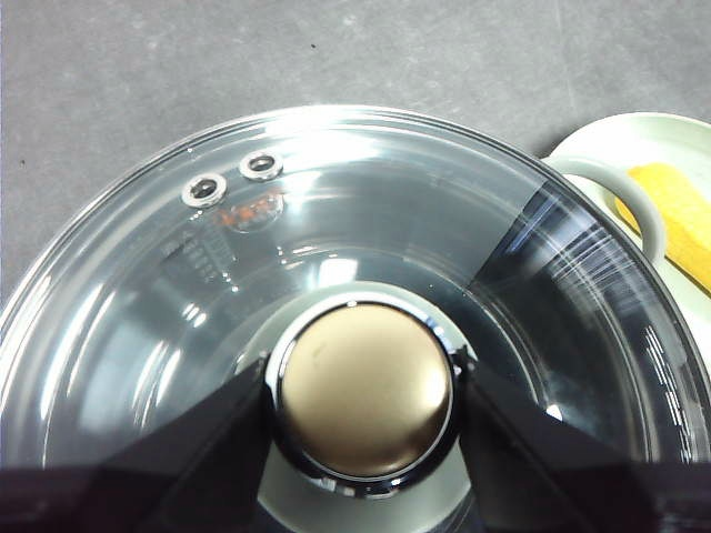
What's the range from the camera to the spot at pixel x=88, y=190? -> 0.355 meters or so.
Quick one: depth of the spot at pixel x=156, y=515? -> Depth: 0.074 meters.
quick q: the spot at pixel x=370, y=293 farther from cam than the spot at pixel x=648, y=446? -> no
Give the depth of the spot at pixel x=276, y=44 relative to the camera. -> That's 0.415 meters.
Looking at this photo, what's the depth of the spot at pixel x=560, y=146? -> That's 0.369 meters.
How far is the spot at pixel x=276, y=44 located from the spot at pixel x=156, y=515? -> Just about 0.407 meters.
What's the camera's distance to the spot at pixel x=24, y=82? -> 0.388 meters, roughly.
